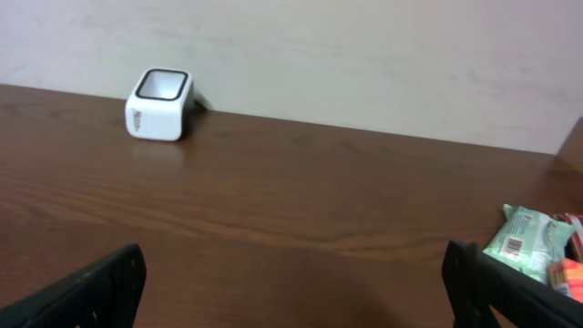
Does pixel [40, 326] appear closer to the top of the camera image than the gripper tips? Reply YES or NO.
NO.
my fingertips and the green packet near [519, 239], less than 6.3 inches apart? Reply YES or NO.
NO.
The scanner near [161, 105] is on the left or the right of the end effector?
Left.
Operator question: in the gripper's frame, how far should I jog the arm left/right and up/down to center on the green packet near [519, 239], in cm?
Right by 26.3 centimeters, down by 14.8 centimeters.
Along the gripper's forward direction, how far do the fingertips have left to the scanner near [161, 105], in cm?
36.8 centimeters.
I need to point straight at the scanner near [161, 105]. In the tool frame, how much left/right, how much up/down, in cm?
Left by 19.5 centimeters, down by 3.5 centimeters.
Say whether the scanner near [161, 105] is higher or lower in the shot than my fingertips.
Higher.
